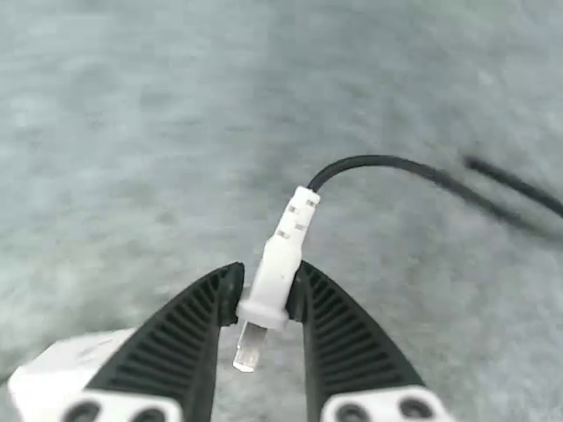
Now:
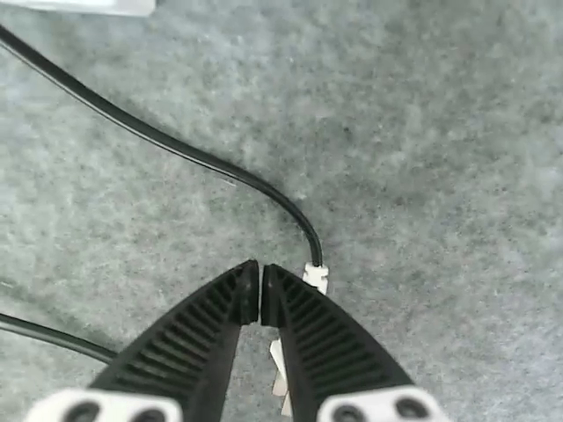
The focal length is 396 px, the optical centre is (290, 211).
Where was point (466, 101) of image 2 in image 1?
[410, 360]
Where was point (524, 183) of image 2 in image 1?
[480, 404]
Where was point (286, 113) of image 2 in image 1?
[275, 403]
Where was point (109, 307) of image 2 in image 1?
out of view
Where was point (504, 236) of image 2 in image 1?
out of view
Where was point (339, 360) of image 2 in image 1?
on the gripper
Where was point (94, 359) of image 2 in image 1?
out of view
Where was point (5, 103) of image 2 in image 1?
out of view
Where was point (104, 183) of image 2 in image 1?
out of view
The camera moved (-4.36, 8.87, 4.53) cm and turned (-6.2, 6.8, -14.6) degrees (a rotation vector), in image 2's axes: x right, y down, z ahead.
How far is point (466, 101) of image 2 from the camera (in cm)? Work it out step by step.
Match in image 1: (410, 360)
Lens distortion: small
Without the rotation = (410, 360) rotated by (6.2, -6.8, 14.6) degrees = (324, 328)
Shift in y = 328 - 101 = 227 px
Pixels from centre = 328 - 211 = 117 px
Depth = (focal length × move down - pixels from centre × move ahead) / shift = (396 × 8.87 - 117 × 4.53) / 227 = (3512.52 - 530.01) / 227 = 2982.51 / 227 = 13.1 cm
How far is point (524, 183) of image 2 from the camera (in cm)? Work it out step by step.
Match in image 1: (480, 404)
Lens distortion: small
Without the rotation = (480, 404) rotated by (6.2, -6.8, 14.6) degrees = (374, 379)
Shift in y = 379 - 183 = 196 px
Pixels from centre = 379 - 211 = 168 px
Depth = (focal length × move down - pixels from centre × move ahead) / shift = (396 × 8.87 - 168 × 4.53) / 196 = (3512.52 - 761.04) / 196 = 2751.48 / 196 = 14.0 cm
